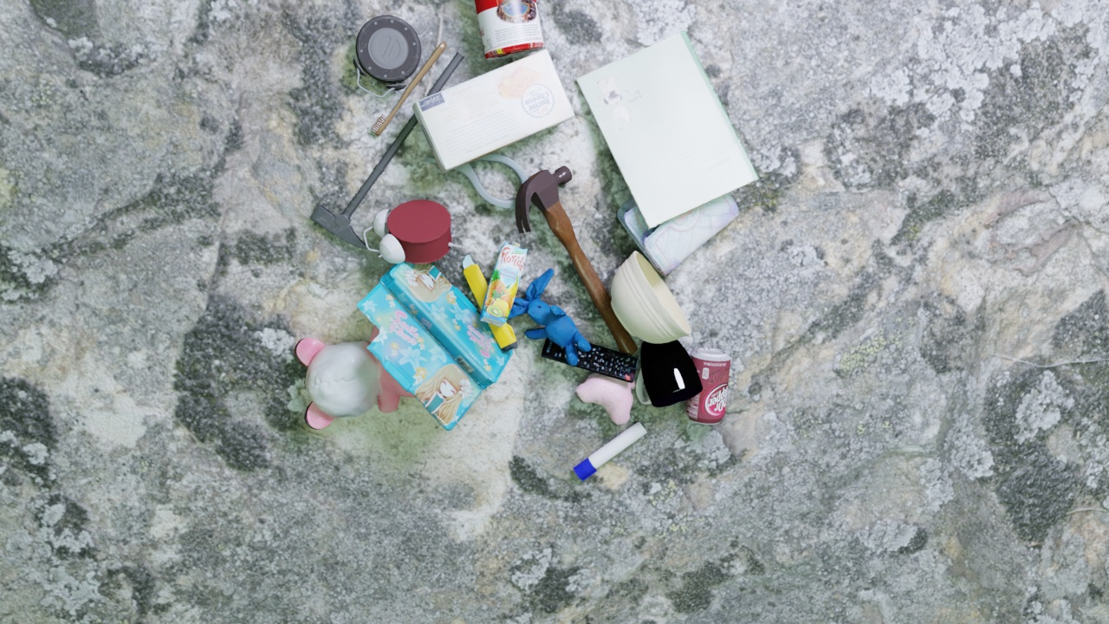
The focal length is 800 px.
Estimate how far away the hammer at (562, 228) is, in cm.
122.2
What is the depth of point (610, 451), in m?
1.294
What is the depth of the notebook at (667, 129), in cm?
117.8
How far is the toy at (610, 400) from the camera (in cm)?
126.9
